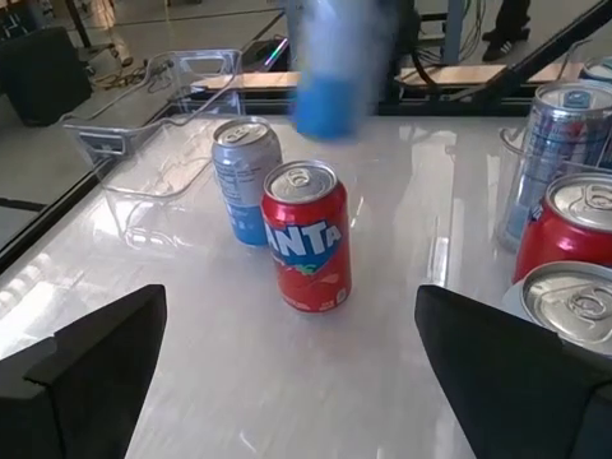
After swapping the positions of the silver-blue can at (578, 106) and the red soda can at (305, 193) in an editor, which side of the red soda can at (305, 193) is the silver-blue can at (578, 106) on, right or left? Left.
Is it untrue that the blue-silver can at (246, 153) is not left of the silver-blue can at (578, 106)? Yes.
